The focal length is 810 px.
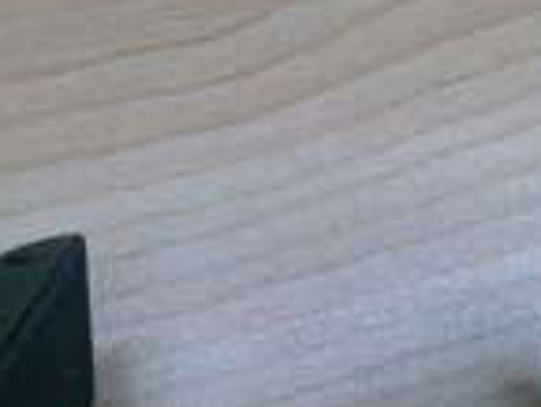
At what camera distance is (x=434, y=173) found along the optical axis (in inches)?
4.98

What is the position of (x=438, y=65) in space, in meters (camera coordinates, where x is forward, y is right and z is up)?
(0.139, 0.028, 0.023)

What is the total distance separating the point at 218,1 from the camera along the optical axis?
145mm

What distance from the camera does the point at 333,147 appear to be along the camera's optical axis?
129mm

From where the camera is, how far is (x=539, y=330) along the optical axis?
11.3 centimetres

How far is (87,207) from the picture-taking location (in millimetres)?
121

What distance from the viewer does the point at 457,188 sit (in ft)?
0.410

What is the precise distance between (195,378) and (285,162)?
0.038 m

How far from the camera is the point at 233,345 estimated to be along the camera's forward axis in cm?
11.0

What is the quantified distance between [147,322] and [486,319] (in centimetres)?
4.7

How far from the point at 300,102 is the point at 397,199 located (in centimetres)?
2.3

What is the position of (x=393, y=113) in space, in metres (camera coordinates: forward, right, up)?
(0.133, 0.020, 0.014)

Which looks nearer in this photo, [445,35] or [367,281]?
[367,281]

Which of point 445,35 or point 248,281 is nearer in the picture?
point 248,281

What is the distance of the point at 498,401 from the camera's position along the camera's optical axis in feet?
0.350

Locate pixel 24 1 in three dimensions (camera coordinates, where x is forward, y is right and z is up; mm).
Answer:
(144, -44, 36)

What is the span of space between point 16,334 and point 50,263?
0.013 meters

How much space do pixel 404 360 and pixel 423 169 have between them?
32mm

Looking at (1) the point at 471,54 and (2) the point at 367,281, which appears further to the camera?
(1) the point at 471,54

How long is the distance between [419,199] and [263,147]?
0.084ft

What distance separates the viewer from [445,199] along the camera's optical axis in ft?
0.407
